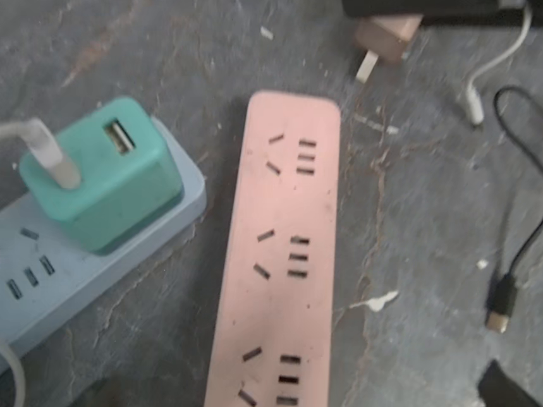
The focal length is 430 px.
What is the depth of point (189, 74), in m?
0.233
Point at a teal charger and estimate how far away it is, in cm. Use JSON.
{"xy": [128, 190], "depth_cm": 13.7}
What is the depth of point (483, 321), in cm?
20.0
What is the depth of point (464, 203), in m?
0.222
